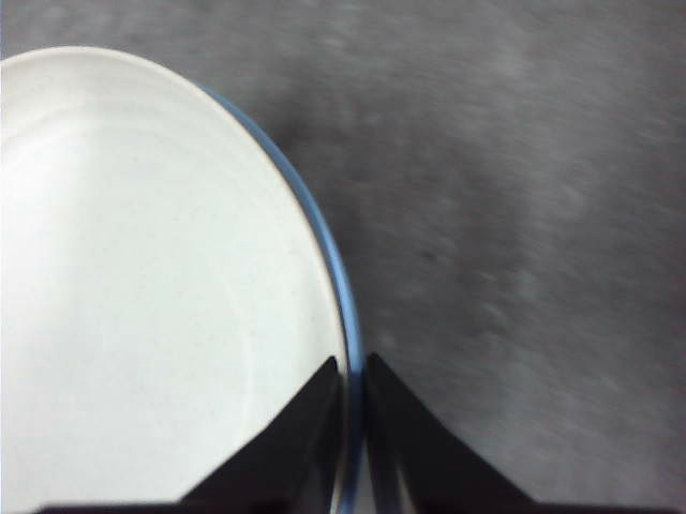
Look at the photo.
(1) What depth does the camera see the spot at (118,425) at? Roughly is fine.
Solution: 15 centimeters
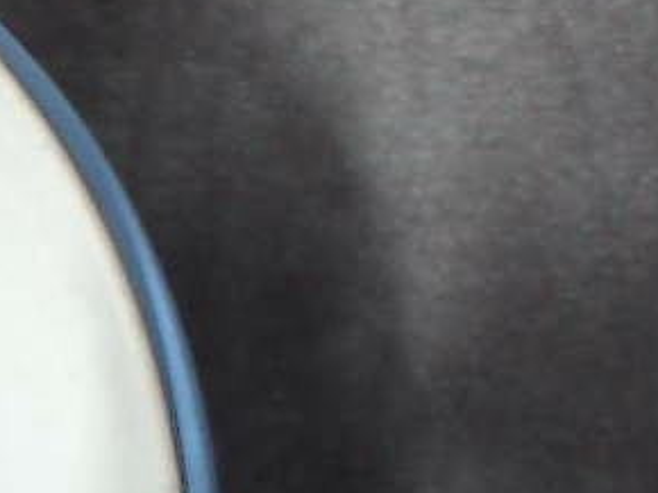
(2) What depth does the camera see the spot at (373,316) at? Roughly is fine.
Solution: 16 centimeters
